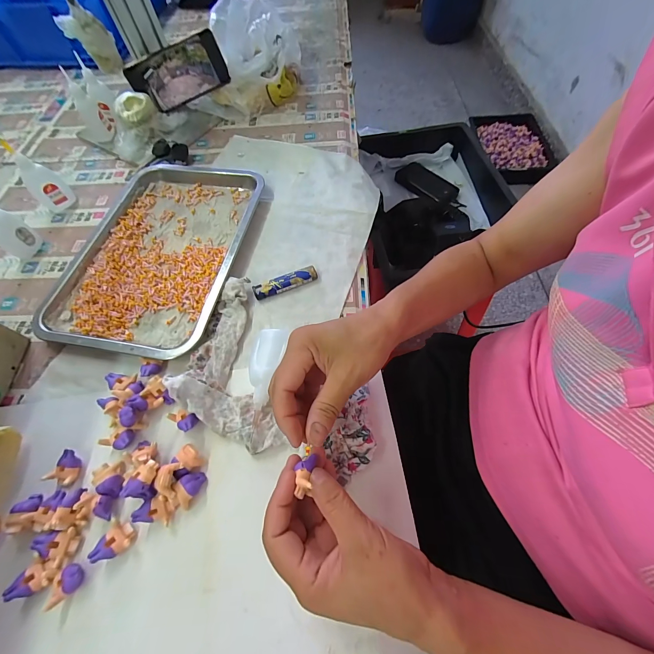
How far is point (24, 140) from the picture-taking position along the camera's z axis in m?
0.573

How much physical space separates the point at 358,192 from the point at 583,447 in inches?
15.59

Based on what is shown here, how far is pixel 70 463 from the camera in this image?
0.285m

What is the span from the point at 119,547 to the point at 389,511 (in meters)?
0.228

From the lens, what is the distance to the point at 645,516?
19.2 cm

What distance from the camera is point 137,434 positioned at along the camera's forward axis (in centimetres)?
30.5

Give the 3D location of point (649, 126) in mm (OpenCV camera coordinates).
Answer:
(193, -120, 184)

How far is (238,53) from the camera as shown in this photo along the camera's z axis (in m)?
0.564

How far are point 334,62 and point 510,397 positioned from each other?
73.3 centimetres

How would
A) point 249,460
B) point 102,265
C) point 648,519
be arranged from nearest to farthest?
1. point 648,519
2. point 249,460
3. point 102,265

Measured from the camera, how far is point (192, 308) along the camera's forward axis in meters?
0.372

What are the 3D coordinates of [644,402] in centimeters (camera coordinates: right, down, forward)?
(18.3, 4.4, 17.7)

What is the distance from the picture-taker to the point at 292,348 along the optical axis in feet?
0.776

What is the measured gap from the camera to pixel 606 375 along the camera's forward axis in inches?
7.91

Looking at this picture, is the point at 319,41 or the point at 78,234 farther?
the point at 319,41

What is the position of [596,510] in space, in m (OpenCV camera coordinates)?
(0.196, 0.133, 0.223)

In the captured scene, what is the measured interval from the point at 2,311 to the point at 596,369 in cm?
62.4

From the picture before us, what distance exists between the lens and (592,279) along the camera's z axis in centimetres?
21.5

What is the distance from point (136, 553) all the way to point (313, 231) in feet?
1.292

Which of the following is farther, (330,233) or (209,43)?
(209,43)

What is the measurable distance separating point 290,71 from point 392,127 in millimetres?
1425

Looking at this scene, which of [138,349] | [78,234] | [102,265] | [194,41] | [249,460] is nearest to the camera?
[249,460]

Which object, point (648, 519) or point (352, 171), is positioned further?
point (352, 171)
